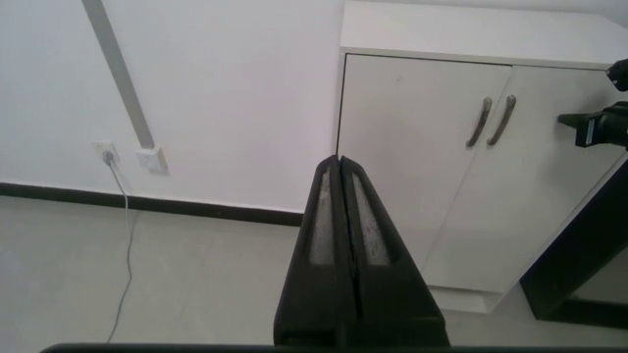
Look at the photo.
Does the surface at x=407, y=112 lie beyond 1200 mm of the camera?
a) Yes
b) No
b
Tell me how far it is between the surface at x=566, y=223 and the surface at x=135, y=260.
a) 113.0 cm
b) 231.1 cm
a
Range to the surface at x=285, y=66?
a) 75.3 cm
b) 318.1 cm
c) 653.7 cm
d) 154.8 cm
a
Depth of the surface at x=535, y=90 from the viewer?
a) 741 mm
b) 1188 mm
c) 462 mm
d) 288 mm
c
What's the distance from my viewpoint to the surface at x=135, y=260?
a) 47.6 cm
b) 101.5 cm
b
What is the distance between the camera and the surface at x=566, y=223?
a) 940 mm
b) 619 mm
b
